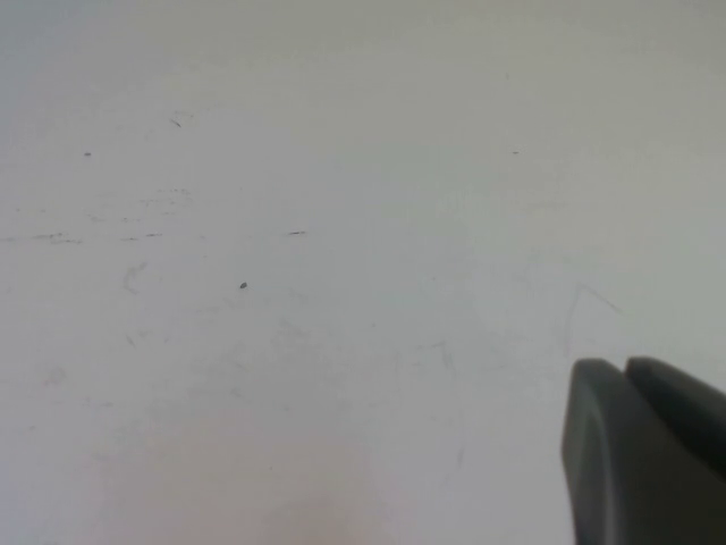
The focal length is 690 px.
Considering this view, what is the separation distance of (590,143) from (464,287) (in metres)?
0.117

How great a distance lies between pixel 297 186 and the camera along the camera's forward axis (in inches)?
13.36

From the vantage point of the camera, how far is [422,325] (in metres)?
0.290

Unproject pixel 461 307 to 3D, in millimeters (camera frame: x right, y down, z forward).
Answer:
(43, 9, 295)

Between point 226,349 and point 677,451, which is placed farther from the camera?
point 226,349

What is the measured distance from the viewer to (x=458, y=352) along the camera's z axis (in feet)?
0.924

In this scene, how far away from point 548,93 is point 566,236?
105 mm

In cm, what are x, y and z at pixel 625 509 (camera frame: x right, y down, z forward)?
(2.8, 2.3, 7.3)

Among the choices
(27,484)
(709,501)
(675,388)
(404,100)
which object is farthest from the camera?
(404,100)

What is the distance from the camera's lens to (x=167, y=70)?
396mm

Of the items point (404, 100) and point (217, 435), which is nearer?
point (217, 435)

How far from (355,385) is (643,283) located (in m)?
0.134

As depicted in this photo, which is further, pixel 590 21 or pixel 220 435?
pixel 590 21

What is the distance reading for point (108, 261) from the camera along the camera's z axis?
0.320 meters

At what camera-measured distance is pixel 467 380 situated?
27.6 centimetres

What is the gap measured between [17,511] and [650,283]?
0.268m

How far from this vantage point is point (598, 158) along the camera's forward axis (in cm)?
34.9

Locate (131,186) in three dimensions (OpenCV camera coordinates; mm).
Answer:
(-115, -50, 345)

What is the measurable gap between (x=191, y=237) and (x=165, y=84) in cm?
11.4

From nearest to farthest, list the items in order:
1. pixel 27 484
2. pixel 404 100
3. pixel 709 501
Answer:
pixel 709 501 → pixel 27 484 → pixel 404 100

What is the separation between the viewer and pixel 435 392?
27.5cm

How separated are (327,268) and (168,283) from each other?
0.072 metres

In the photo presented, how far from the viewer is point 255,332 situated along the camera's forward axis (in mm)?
290
